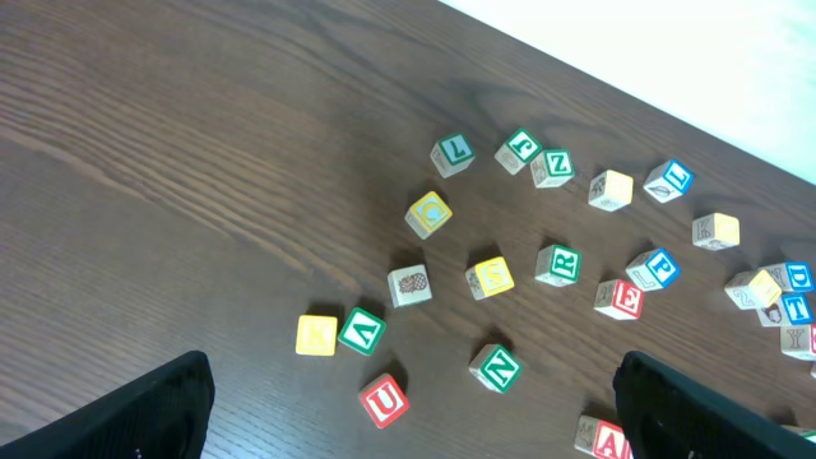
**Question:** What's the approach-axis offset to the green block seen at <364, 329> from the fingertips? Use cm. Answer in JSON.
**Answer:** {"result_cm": 19.9}

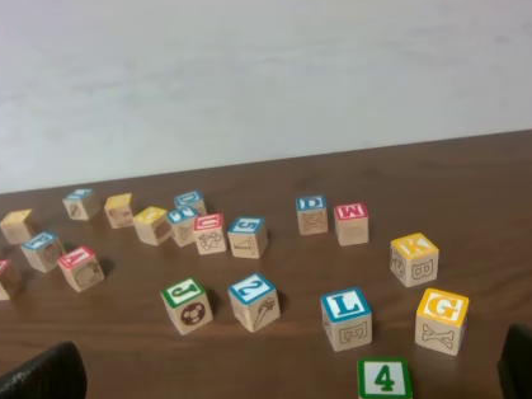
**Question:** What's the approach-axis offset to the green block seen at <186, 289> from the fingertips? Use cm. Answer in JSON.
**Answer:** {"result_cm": 21.6}

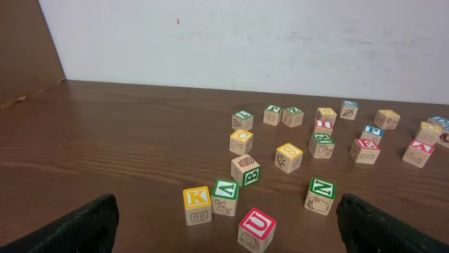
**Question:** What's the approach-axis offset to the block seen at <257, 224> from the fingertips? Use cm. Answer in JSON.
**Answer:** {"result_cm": 9.9}

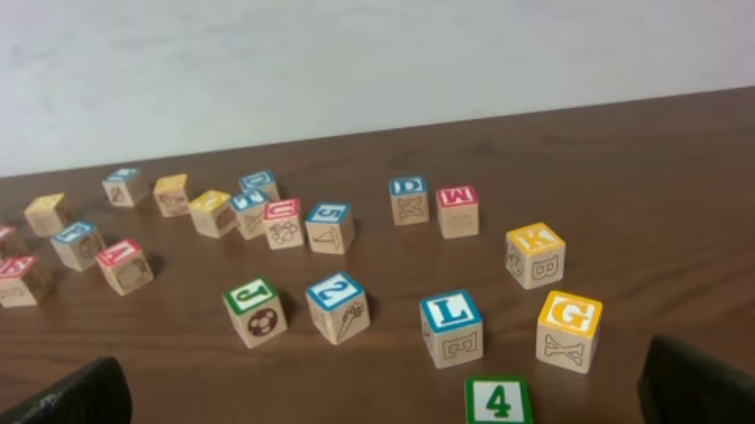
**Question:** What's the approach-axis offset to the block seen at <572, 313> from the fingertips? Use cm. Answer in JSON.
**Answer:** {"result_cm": 16.6}

